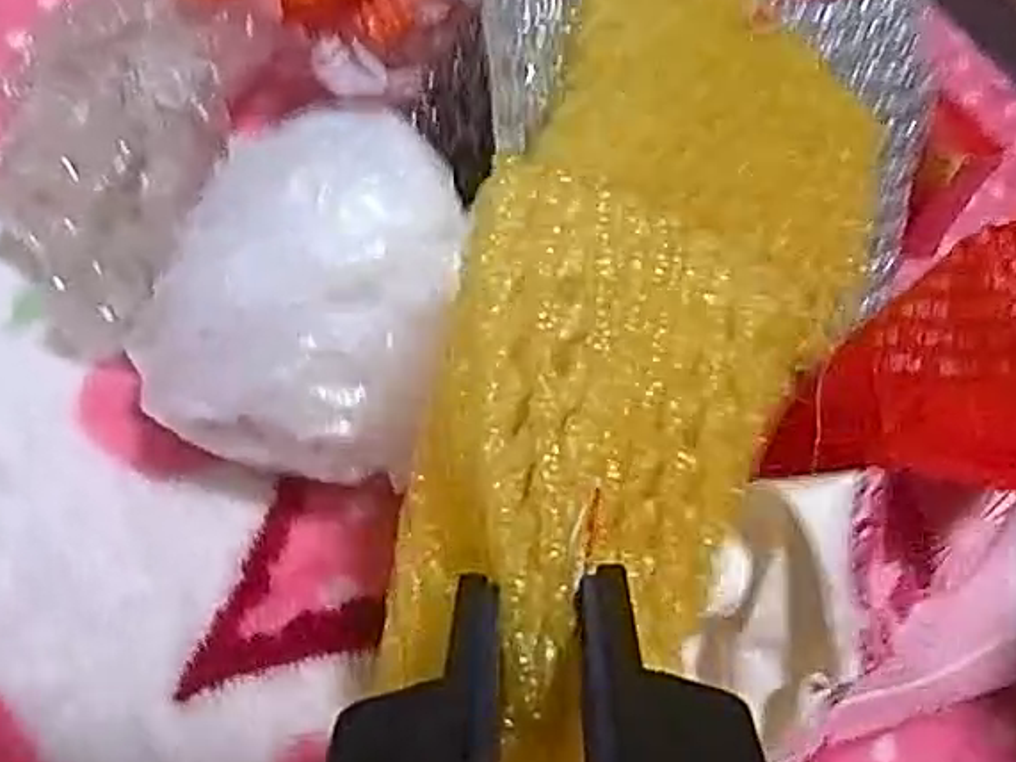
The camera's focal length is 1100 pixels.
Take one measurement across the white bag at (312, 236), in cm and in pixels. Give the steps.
Actual size ≈ 5.9 cm
Opposite edges: (251, 467), (347, 107)
Size in pixels = √((347 − 251)² + (467 − 107)²) = 373 px
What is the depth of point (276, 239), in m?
0.160
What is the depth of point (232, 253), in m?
0.159
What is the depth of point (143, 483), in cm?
17.6
